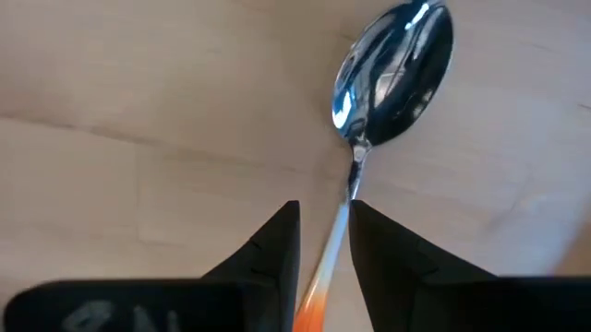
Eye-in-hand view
how much further forward from the fingertips to the spoon 1.9 cm forward.
lateral delta fingertips to the spoon Just about 2.7 cm right.
Tell me the up/down offset of the spoon relative to the end effector's line of sight in the wrist image. Should be 5.4 cm up.
